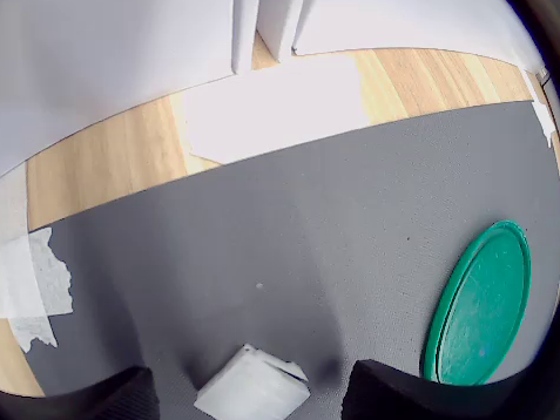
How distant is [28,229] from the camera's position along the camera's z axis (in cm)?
8.4

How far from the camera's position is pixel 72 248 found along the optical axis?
0.086 meters

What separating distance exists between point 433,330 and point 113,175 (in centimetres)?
12.0

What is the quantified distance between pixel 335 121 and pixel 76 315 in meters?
0.107

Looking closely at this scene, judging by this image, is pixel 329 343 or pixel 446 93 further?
pixel 446 93

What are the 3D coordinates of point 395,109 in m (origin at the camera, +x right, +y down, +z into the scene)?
(0.043, -0.036, 0.108)

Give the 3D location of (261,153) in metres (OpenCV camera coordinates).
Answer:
(-0.005, -0.017, 0.099)

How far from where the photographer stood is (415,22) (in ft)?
0.302

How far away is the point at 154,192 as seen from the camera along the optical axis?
0.093 metres

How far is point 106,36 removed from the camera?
56mm

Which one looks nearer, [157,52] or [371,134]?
[157,52]

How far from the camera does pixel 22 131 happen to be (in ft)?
0.230

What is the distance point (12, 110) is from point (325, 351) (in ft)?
0.391

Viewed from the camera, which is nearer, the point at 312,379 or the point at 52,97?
the point at 52,97

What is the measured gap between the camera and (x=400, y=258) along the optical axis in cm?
9.9

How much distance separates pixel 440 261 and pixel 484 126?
0.072m

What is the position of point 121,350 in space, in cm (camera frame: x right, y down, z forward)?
(-4.8, 4.5, 8.3)

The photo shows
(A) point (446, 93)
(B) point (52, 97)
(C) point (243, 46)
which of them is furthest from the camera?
(A) point (446, 93)

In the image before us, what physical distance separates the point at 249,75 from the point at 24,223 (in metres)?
0.098

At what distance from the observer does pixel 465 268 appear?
3.82 inches

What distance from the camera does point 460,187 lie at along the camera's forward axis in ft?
0.350

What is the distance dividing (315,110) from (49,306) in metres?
0.114

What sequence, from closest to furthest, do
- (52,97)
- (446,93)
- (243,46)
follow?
(52,97) → (243,46) → (446,93)
